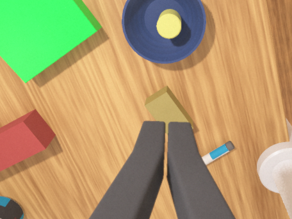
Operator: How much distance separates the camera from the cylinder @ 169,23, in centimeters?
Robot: 35.0 cm
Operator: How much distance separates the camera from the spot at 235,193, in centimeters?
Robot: 51.5 cm
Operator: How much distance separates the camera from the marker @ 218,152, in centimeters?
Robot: 46.5 cm
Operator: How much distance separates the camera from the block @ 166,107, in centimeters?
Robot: 42.5 cm
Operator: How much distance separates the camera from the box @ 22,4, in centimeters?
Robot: 37.5 cm
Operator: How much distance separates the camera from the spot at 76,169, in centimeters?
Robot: 52.3 cm
